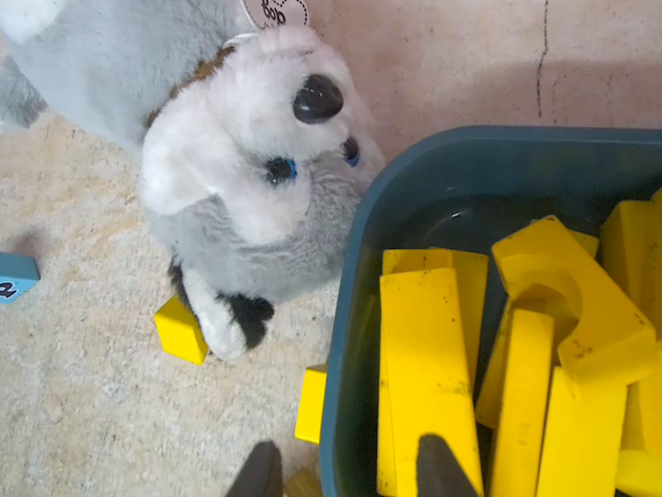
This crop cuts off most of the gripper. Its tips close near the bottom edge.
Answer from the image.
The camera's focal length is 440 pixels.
1. How far is the dark blue bin @ 530,143 from me, looking through this camera?
approximately 6.7 inches
2. Lateral offset, tool tip to the dark blue bin @ 530,143?
right 2.8 inches
3. Which vertical way does the arm shift, in its camera's picture, to aim straight at the dark blue bin @ 530,143?
up
